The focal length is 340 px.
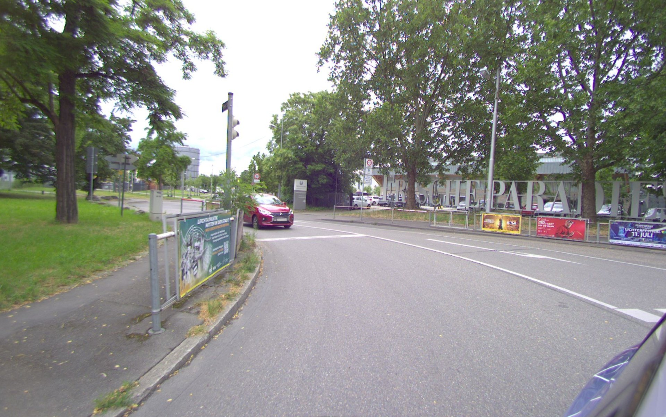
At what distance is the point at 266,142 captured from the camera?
40461 mm

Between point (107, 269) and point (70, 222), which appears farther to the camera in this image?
point (70, 222)

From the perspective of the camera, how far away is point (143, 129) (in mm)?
57006

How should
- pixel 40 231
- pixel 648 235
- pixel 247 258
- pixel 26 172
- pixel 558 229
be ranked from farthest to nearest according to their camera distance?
pixel 26 172 > pixel 558 229 > pixel 648 235 > pixel 40 231 > pixel 247 258

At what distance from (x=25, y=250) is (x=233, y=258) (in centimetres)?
338

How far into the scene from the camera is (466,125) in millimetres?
27823

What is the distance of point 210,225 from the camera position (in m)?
4.90

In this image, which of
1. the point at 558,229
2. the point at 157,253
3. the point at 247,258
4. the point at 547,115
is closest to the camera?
the point at 157,253

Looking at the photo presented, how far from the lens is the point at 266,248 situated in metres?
9.03

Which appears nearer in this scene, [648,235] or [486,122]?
[648,235]

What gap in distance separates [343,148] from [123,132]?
30.4 metres

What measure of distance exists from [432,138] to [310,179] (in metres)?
17.6

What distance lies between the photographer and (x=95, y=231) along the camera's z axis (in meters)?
8.82

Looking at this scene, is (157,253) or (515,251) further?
(515,251)

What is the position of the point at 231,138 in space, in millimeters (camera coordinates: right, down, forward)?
(-2255, -1481, 8025)

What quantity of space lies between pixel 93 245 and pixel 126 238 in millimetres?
1190

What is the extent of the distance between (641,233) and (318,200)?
31971 mm

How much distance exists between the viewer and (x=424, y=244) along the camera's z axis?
34.2ft

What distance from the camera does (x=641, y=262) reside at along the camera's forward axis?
340 inches

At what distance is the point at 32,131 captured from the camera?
69.1 feet

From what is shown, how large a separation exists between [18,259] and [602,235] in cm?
1847

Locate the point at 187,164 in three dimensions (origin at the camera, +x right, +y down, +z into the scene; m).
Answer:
(-24.36, -6.70, 59.58)

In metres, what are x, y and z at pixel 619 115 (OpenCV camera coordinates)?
(12.08, -3.54, 14.30)
